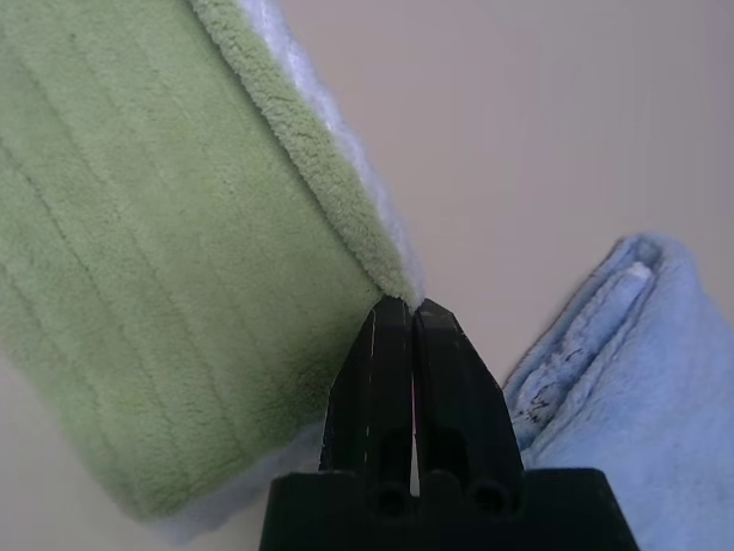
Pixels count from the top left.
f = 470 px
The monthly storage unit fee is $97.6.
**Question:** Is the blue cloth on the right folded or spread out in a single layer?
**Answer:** Folded

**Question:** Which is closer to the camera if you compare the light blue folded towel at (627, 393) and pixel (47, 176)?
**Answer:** pixel (47, 176)

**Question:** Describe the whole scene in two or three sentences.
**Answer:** Two soft, fuzzy cloths lie on a plain pale surface. The green one on the left has faint lines across it and a pale underside showing along its edges, while the blue one is on the right. A black two-fingered gripper reaches in from the bottom, with its tips at the corner of the green cloth.

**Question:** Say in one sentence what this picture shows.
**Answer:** A black gripper is at the edge of a light green cloth, with a light blue cloth lying to the right on a pale surface.

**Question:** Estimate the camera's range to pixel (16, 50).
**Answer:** 11.9 cm

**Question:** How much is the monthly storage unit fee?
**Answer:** $97.6

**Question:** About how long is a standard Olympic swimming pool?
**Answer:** A standard Olympic swimming pool is 50 metres long.

